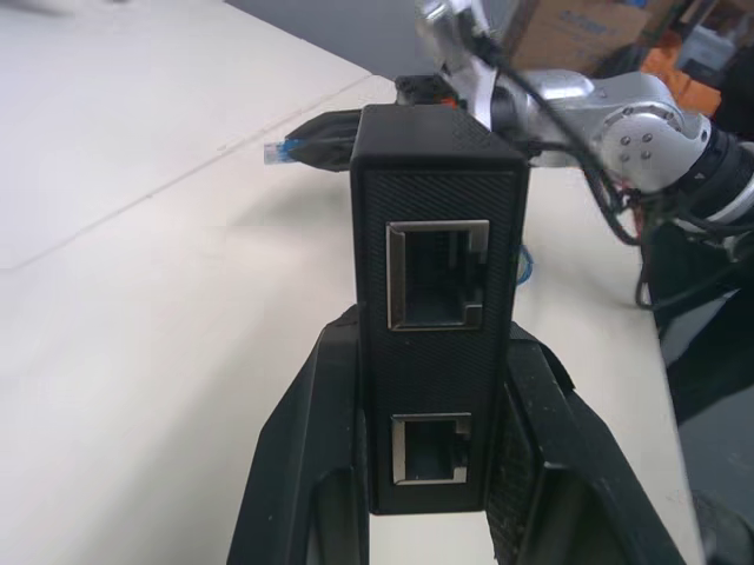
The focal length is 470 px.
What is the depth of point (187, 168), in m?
0.33
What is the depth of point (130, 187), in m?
0.30
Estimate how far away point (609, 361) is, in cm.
32.0
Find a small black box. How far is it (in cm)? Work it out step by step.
Position in the image: (438, 296)
Edge pixels: (359, 308), (511, 308)
Size in pixels = 511 - 359 = 152 px
True size ≈ 2.1 cm
Depth = focal length × true size / size in pixels = 470 × 2.1 / 152 = 6.5 cm
